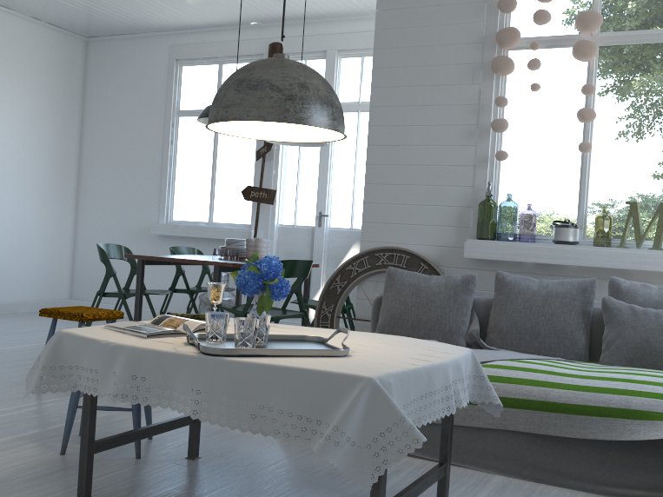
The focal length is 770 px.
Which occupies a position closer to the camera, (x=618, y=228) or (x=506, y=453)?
(x=506, y=453)

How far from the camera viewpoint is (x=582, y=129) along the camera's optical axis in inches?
210

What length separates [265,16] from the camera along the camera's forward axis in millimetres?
8809

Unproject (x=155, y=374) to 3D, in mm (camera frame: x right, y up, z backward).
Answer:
(-643, -457, -2791)

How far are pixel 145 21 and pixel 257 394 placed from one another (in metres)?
7.71

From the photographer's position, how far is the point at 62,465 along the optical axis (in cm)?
362

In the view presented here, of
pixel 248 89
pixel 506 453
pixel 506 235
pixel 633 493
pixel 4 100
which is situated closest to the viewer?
pixel 248 89

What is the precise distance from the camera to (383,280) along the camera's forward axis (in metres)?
5.86

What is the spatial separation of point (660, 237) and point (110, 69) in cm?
757

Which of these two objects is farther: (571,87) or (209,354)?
(571,87)

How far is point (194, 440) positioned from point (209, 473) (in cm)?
26

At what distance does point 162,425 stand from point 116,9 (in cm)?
663

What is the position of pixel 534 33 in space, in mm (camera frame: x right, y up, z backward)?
(1434, 1518, -5478)

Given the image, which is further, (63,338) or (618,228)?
(618,228)

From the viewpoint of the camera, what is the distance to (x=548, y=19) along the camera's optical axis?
5.29 meters

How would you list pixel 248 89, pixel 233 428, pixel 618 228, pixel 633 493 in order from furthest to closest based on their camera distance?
pixel 618 228 → pixel 633 493 → pixel 248 89 → pixel 233 428

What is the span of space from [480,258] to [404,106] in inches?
51.8

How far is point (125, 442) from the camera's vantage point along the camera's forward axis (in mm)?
3389

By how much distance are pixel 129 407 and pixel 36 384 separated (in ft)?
6.47

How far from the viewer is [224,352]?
2.71 meters

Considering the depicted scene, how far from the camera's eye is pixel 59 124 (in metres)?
9.98

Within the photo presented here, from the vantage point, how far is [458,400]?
3.13 m

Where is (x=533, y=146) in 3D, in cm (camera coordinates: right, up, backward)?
(142, 72, -547)
